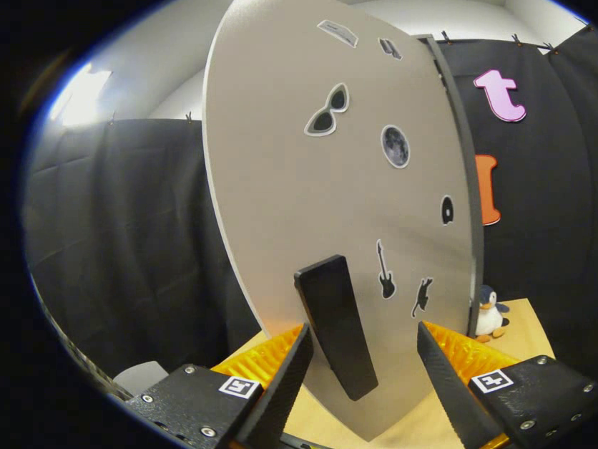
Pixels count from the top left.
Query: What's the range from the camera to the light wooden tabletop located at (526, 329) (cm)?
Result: 39.9
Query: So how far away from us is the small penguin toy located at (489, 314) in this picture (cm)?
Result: 46.3
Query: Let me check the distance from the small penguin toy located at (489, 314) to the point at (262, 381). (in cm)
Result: 70.8
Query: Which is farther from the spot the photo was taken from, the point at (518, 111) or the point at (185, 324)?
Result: point at (185, 324)
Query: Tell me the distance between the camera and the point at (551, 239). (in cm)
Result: 46.4
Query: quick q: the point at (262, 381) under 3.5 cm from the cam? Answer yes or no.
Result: no
